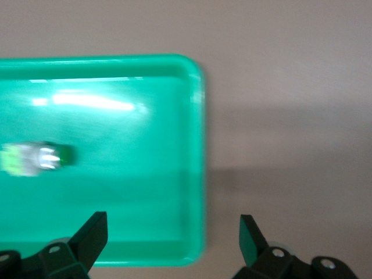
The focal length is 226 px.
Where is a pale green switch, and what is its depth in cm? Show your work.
Position in the image: (35, 158)
Endpoints: (38, 142), (38, 175)
Apparent size = 175 - 142 = 33 px
Actual size ~ 3.9 cm
Distance from the camera = focal length * actual size / apparent size = 226 * 3.9 / 33 = 26.7 cm
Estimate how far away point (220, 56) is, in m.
0.263
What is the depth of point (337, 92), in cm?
27.0
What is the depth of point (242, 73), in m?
0.266
